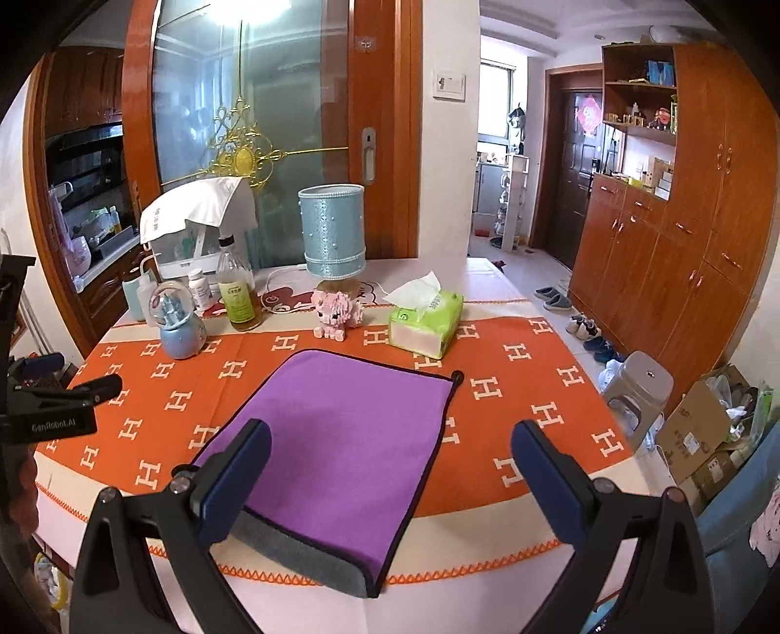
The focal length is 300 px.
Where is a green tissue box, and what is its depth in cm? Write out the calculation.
Pixel: (426, 335)
Opposite edges: (394, 309), (455, 329)
Size in the image = sqrt((455 - 394)^2 + (329 - 309)^2) = 64 px
Real size: about 10.8 cm
Distance = focal length * real size / size in the image = 300 * 10.8 / 64 = 50.6 cm
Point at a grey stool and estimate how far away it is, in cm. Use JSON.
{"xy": [643, 386], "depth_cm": 85.0}
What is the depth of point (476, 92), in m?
0.578
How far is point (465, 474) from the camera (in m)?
0.336
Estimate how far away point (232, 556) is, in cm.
23.3
